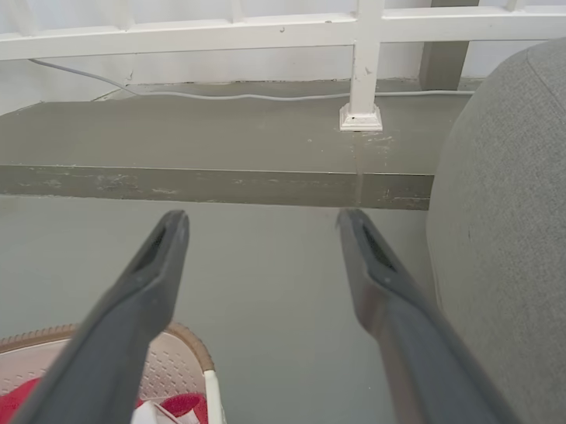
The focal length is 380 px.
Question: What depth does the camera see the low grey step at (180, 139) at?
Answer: The low grey step at (180, 139) sits about 689 millimeters away.

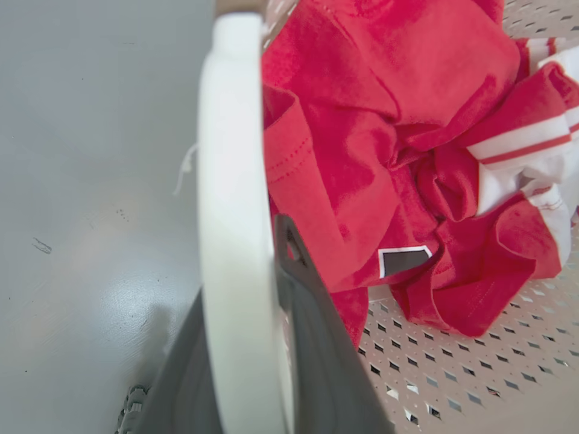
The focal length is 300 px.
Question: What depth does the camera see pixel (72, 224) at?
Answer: Pixel (72, 224) sits about 321 millimeters away.

